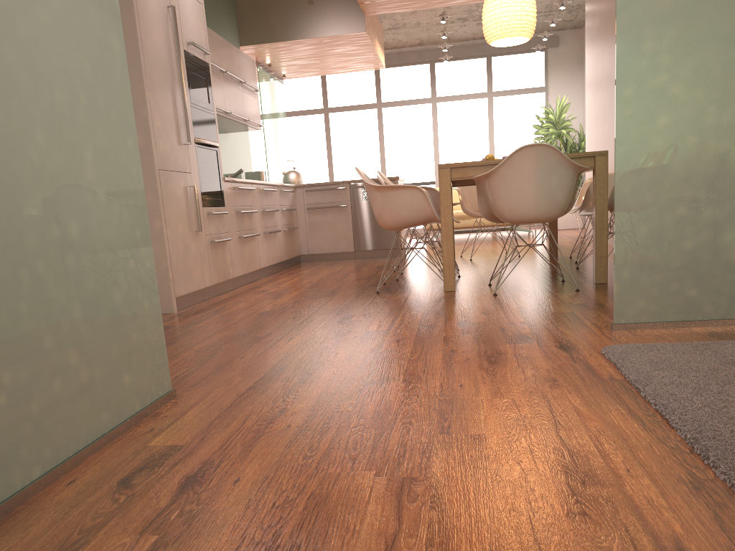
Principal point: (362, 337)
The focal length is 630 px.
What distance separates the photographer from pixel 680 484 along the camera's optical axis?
124cm

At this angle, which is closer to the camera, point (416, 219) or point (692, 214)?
point (692, 214)

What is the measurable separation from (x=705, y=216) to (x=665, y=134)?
14.2 inches

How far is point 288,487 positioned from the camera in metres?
1.35

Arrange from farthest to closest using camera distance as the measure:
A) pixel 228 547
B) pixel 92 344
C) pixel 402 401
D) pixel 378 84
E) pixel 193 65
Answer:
pixel 378 84 > pixel 193 65 > pixel 402 401 > pixel 92 344 > pixel 228 547

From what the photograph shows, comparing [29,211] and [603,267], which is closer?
[29,211]

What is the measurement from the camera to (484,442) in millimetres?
1526

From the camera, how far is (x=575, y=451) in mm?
1432

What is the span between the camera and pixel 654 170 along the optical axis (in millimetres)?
2495

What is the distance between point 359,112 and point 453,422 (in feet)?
36.8

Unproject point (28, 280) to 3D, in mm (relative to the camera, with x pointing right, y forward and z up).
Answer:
(-755, 1430, 127)

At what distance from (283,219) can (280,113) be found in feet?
11.7

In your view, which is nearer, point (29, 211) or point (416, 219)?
point (29, 211)

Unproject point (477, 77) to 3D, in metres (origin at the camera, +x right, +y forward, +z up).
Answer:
(2.09, 11.53, 4.73)

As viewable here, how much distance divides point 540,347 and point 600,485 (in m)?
1.22

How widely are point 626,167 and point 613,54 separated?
183 inches

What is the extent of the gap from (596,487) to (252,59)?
6.83 m

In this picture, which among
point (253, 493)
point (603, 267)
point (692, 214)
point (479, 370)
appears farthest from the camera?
point (603, 267)

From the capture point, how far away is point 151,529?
3.97 feet

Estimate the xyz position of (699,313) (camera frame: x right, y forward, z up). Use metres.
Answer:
(1.37, 2.58, 0.09)

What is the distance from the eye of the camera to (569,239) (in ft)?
26.2

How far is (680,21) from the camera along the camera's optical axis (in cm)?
238

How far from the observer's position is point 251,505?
1282mm
